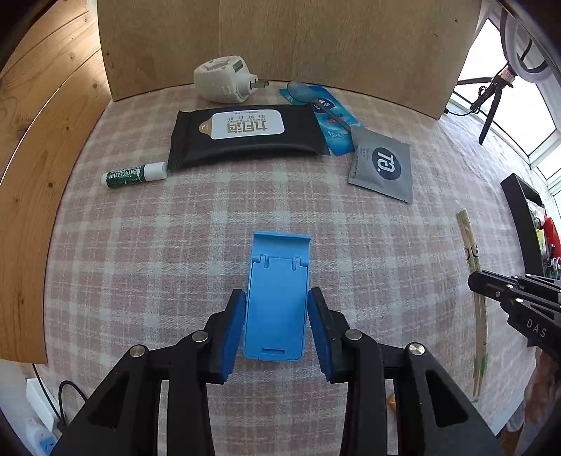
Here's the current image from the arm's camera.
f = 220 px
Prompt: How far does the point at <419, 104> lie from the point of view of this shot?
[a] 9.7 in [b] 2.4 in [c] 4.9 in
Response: [a] 9.7 in

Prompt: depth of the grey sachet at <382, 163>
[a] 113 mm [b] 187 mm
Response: [b] 187 mm

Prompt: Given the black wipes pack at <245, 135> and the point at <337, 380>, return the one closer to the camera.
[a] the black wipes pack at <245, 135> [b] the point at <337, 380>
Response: [b] the point at <337, 380>

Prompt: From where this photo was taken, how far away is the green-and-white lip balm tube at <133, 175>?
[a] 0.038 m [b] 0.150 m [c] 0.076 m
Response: [b] 0.150 m

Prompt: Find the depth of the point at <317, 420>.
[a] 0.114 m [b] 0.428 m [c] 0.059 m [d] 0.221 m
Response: [a] 0.114 m

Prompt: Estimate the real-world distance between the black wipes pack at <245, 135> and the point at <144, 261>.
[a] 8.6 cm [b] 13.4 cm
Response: [b] 13.4 cm

